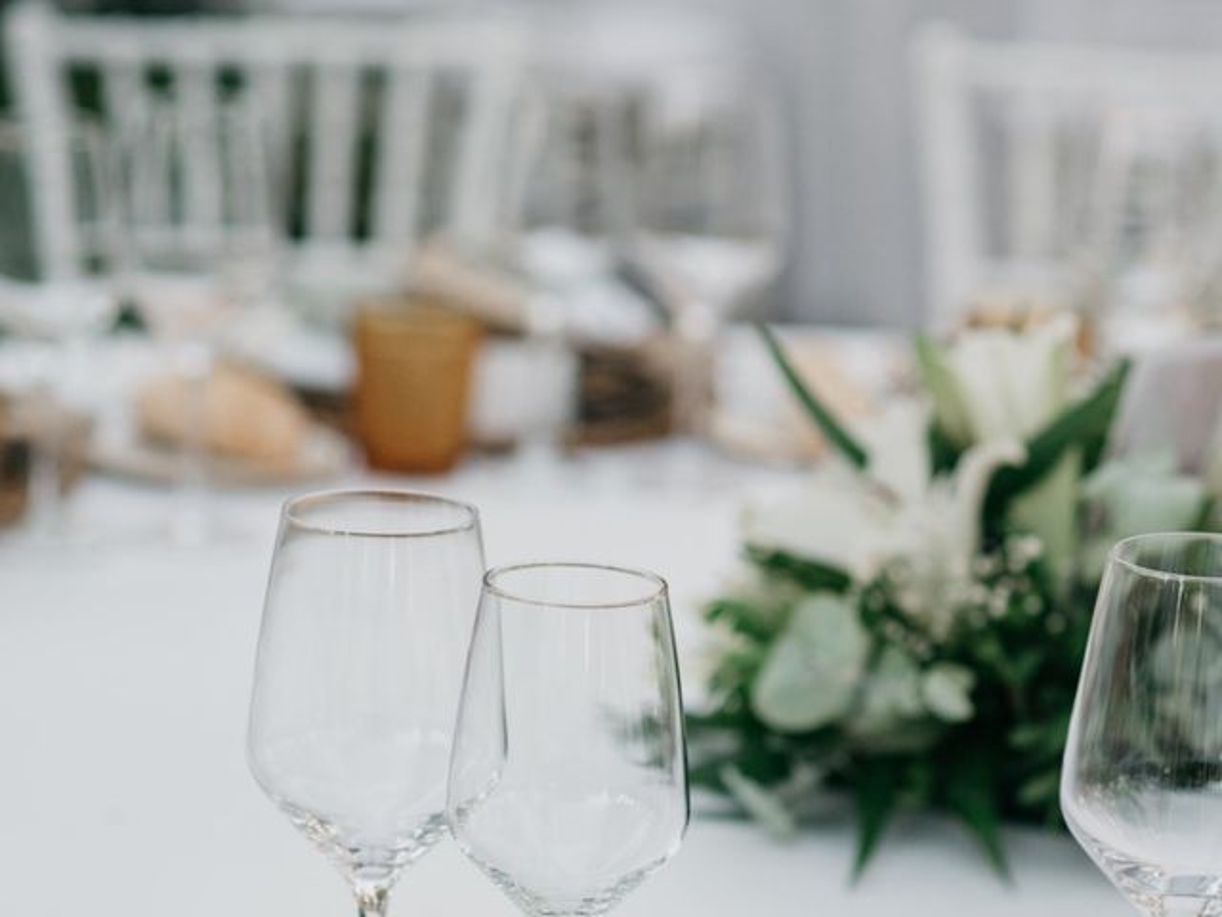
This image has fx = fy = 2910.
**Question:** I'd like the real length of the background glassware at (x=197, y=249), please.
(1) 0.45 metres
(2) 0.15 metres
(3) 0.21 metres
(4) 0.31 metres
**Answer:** 3

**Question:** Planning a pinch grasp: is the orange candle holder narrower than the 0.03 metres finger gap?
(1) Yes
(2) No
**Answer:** 2

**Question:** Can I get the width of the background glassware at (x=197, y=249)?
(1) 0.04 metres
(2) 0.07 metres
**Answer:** 2

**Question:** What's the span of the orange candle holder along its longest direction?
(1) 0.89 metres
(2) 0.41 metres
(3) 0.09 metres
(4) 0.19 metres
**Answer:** 3

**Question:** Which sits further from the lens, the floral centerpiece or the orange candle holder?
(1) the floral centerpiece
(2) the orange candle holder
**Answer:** 2

